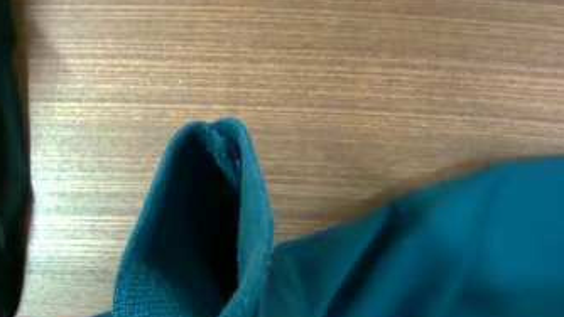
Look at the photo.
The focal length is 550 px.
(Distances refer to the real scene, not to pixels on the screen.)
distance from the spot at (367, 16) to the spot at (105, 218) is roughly twenty centimetres
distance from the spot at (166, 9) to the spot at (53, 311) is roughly nineteen centimetres
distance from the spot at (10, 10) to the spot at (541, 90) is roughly thirty-two centimetres
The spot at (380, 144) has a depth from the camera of thirty-three centimetres.
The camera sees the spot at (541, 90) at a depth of thirty-four centimetres.
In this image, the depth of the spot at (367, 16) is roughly thirty-four centimetres.
